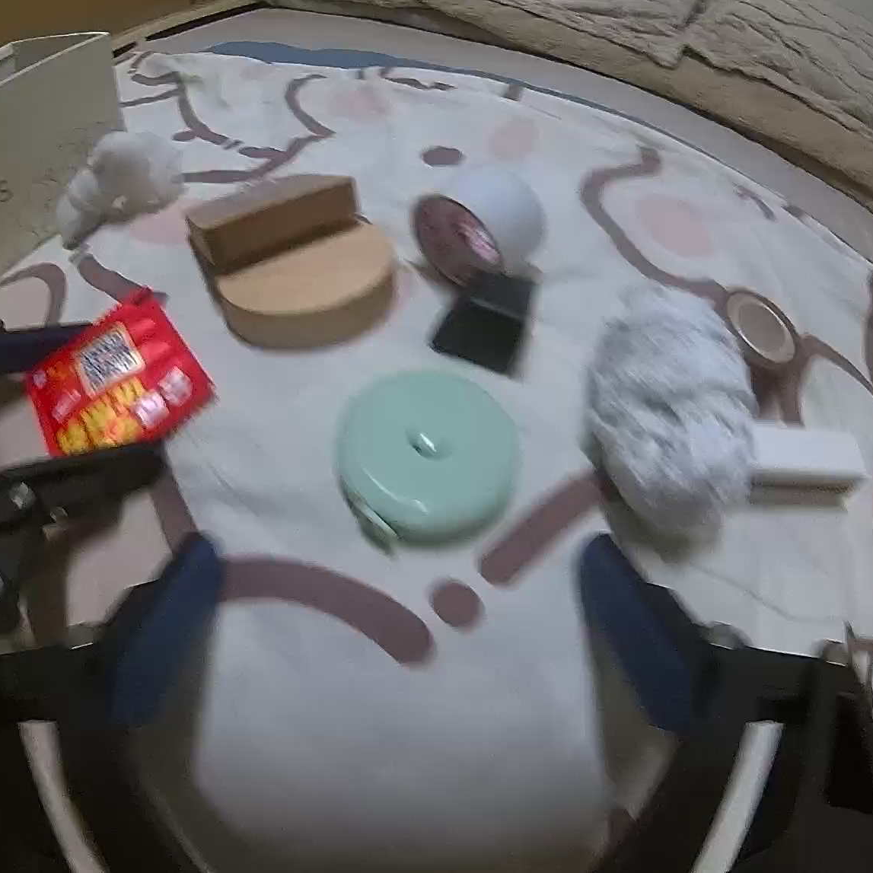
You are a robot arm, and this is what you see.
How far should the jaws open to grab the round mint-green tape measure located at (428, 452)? About 4.8 centimeters across.
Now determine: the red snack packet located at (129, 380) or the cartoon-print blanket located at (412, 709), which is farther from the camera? The more distant is the red snack packet.
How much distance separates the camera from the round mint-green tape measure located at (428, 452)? It's about 12.0 centimeters away.
